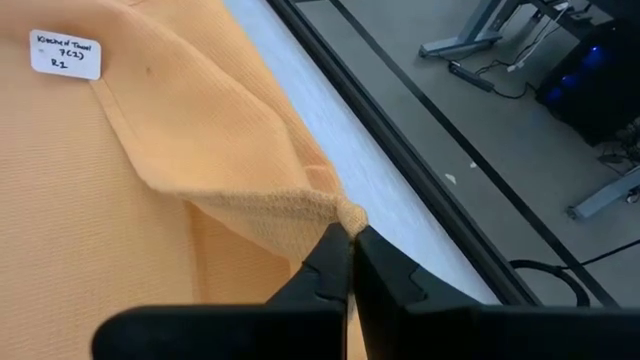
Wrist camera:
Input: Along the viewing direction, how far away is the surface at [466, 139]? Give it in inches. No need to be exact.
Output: ~65 in
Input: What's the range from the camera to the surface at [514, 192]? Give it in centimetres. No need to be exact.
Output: ~151 cm
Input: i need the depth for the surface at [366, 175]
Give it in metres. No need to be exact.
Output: ~0.33 m
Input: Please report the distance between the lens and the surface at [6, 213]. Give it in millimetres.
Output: ~225 mm
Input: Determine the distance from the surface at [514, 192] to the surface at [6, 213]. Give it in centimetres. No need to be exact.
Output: ~171 cm
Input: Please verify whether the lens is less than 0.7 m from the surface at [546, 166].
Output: nope
